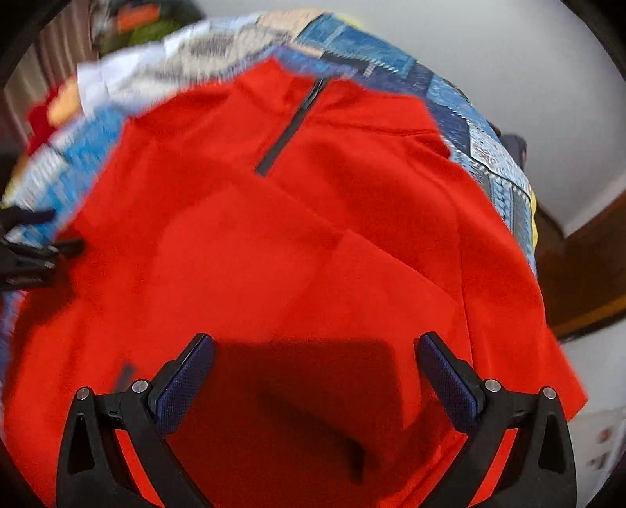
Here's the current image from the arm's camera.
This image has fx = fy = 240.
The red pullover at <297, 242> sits 15.4 centimeters from the camera.
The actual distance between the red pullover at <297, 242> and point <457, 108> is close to 47.1 centimeters.
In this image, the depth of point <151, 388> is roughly 6.1 centimeters.
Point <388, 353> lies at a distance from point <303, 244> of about 8.4 centimeters.
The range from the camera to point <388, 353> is 11.2 centimeters.
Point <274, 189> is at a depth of 16.5 centimeters.
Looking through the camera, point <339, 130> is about 17.1 centimeters away.
